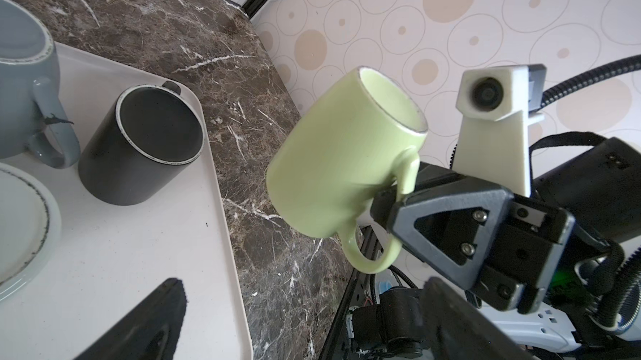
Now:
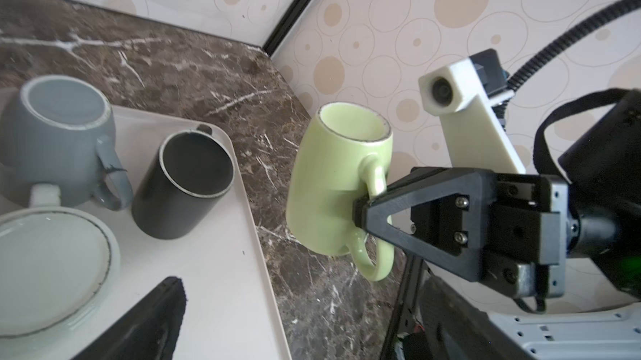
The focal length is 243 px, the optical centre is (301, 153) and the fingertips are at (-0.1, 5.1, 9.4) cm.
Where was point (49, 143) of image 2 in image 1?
out of view
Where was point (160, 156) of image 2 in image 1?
[116, 111]
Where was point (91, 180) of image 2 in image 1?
[25, 129]
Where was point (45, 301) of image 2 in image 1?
out of view
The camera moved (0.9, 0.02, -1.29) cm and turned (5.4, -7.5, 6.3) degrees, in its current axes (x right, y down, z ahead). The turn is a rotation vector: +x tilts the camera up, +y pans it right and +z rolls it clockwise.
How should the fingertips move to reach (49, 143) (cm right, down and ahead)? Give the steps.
Match in image 1: out of view, so can't triangulate
Estimated depth ~ 18.1 cm
Right of the camera = (x - centre x) * depth / focal length = (49 - 301) * 18.1 / 243 = -18.8 cm
Down from the camera = (y - centre y) * depth / focal length = (143 - 153) * 18.1 / 243 = -0.7 cm
From the fingertips = (right, down, depth) - fingertips = (-18.8, -0.7, 18.1) - (-0.1, 5.1, 9.4) = (-18.7, -5.8, 8.7) cm
Between the fingers? no
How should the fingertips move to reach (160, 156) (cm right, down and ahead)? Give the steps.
Match in image 1: (116, 111)
Lens distortion: small
Without the rotation = (116, 111) rotated by (-5.4, 7.5, -6.3) degrees = (161, 154)
Disparity in y = 154 - 156 = -2 px, too small to triangulate
Estimated depth ~ 22.5 cm
Right of the camera = (x - centre x) * depth / focal length = (160 - 301) * 22.5 / 243 = -13.1 cm
Down from the camera = (y - centre y) * depth / focal length = (156 - 153) * 22.5 / 243 = 0.3 cm
From the fingertips = (right, down, depth) - fingertips = (-13.1, 0.3, 22.5) - (-0.1, 5.1, 9.4) = (-13.0, -4.8, 13.1) cm
Between the fingers? no
